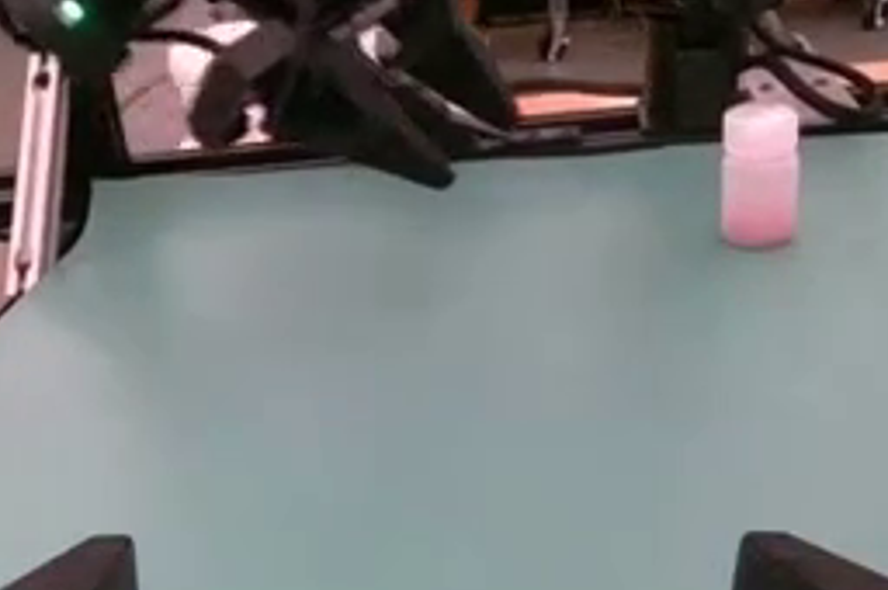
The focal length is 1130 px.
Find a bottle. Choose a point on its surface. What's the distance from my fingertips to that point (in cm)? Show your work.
Where the fingertips would meet: pixel (432, 574), depth ≈ 10.9 cm
Bottle: pixel (761, 123), depth ≈ 49.5 cm
Ahead = object depth - fingertip depth = 49.5 - 10.9 = 38.6 cm
Right of the fingertips ≈ 18.3 cm
Down from the fingertips ≈ -13.4 cm
Total distance = √(ahead² + right² + down²) = √(38.6² + 18.3² + (-13.4)²) = 44.8 cm
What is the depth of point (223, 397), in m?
0.462
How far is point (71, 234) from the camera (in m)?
0.668
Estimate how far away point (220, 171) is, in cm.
71.9
